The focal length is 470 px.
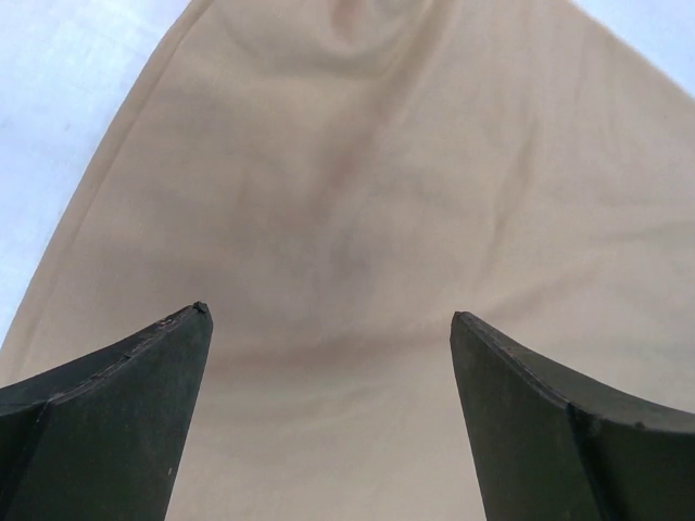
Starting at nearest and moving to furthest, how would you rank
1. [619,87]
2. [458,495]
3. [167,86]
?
[167,86] < [619,87] < [458,495]

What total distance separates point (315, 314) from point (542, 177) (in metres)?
0.136

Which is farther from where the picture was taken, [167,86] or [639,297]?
[639,297]

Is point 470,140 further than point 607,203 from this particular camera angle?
No

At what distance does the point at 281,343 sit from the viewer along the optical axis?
222mm

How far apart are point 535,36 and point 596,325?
16.7cm

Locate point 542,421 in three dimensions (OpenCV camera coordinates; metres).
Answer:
(0.034, 0.028, 0.081)

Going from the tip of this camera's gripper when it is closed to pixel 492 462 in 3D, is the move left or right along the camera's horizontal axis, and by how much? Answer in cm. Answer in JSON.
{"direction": "right", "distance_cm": 4.0}

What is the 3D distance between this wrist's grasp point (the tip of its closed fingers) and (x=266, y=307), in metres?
0.073

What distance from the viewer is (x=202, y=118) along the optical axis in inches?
7.42

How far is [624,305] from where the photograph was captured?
284 millimetres

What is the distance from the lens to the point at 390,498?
26.4cm

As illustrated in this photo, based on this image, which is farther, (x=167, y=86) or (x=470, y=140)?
(x=470, y=140)

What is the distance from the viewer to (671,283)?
29.2 cm

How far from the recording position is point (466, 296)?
0.811ft

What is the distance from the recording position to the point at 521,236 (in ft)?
0.815

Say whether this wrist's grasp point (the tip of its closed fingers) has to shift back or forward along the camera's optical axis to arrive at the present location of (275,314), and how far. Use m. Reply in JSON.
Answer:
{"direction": "forward", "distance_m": 0.068}

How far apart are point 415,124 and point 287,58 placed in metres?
0.064

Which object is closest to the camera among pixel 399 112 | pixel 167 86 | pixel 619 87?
pixel 167 86

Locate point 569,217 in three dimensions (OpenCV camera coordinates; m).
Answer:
(0.121, -0.023, 0.255)

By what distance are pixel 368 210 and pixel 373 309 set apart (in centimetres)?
5.0

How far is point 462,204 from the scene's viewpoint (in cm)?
23.3

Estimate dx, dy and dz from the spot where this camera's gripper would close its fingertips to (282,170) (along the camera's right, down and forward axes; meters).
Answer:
(-0.022, -0.057, 0.054)

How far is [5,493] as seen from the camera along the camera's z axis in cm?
6.2

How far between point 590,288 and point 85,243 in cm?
26.1

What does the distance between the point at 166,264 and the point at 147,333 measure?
0.288 ft

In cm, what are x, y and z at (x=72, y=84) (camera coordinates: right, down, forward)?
(-10.2, -6.5, 17.2)
